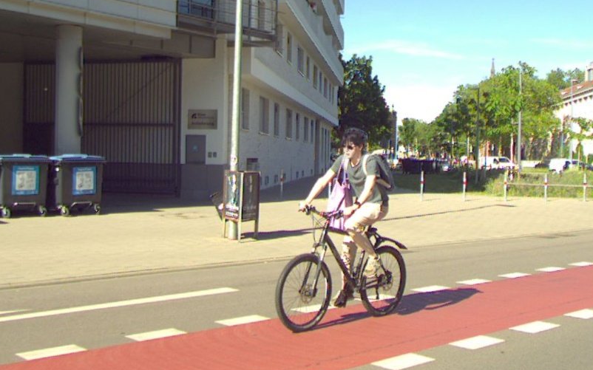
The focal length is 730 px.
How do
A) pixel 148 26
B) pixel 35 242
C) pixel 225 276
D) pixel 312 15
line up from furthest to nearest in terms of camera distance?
1. pixel 312 15
2. pixel 148 26
3. pixel 35 242
4. pixel 225 276

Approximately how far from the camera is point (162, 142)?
2320 centimetres

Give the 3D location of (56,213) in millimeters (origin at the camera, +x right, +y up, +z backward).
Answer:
(-5382, -616, -16125)

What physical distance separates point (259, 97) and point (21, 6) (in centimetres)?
1294

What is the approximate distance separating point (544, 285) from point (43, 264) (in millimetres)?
6663

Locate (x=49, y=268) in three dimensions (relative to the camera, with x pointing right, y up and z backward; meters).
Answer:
(-3.39, -1.10, -9.90)

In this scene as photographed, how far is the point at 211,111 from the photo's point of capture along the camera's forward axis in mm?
22795

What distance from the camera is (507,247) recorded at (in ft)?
46.0

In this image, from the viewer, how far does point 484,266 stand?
11.2 meters

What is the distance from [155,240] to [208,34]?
11.0 meters

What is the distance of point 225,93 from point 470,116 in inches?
1409

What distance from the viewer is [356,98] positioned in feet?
243

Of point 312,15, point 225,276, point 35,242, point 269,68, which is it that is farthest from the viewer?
point 312,15

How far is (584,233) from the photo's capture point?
1722cm

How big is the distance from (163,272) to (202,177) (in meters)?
13.1

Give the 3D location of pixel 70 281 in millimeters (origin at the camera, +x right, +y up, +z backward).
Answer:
(-2885, -1181, -9218)

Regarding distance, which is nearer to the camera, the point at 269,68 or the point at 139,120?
the point at 139,120

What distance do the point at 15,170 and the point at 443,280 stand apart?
9.71 metres

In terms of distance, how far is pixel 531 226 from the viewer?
1821 cm

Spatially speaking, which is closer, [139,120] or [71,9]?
[71,9]

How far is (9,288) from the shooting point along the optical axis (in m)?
8.54

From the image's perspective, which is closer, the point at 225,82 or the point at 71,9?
the point at 71,9

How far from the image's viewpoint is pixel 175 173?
23.0 metres
